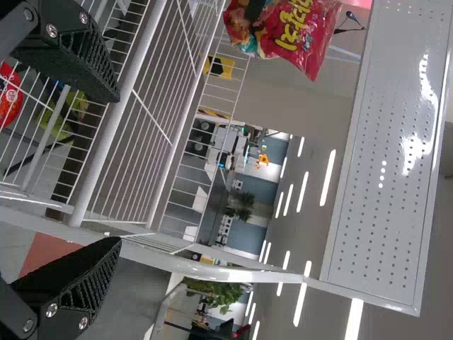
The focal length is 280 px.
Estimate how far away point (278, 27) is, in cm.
50.1
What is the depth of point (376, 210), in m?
0.548
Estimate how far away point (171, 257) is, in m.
0.284
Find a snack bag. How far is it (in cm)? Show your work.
Pixel: (296, 33)
Edge pixels: (267, 18), (328, 42)
Span in the image = √((328 − 267)² + (42 − 18)²) = 66 px
Real span ≈ 12.3 cm
Depth = focal length × real span / span in the image = 280 × 12.3 / 66 = 52.2 cm
